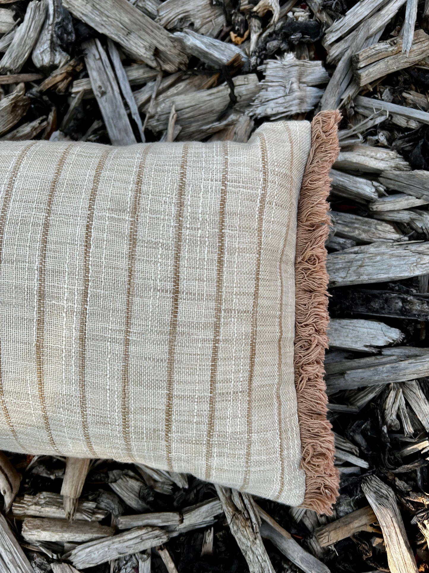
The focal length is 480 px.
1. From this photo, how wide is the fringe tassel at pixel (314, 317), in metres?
About 0.02 m
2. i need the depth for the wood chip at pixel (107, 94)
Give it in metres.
About 0.43 m
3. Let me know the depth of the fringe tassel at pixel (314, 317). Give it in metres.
About 0.35 m
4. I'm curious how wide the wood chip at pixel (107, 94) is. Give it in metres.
About 0.02 m
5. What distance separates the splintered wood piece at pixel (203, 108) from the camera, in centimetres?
About 42 cm
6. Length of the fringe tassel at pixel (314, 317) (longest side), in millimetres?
About 286 mm
